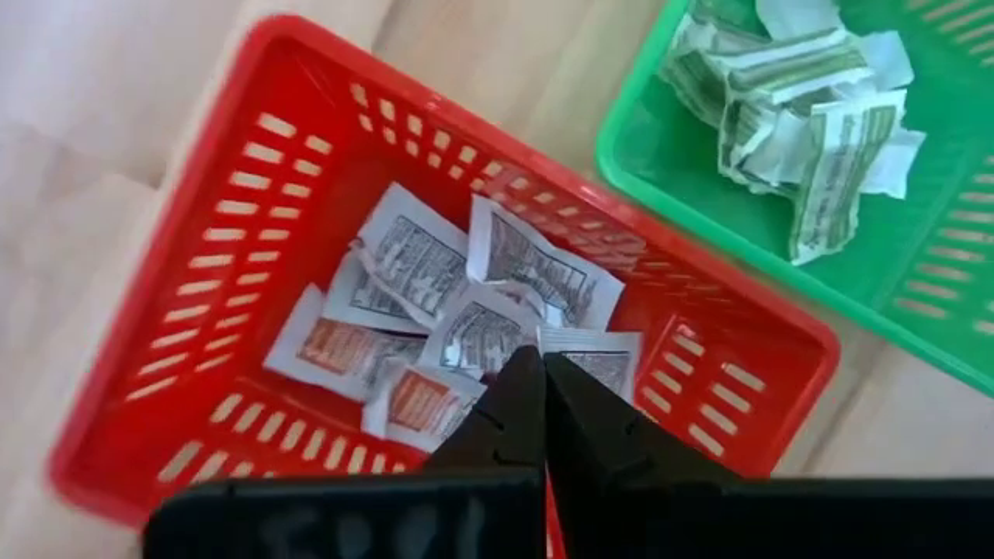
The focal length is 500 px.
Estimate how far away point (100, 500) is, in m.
0.105
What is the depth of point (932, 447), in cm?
22.6
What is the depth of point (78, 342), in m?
0.156
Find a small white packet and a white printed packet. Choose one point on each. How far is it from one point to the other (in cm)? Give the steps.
Small white packet: pixel (409, 243), depth ~ 14.9 cm
White printed packet: pixel (513, 255), depth ~ 15.4 cm
Gap in the image plane ~ 3.1 cm
Depth gap = 15.4 - 14.9 = 0.5 cm
Total distance = sqrt(gap in the image plane**2 + depth gap**2) = sqrt(3.1**2 + 0.5**2) = 3.1 cm
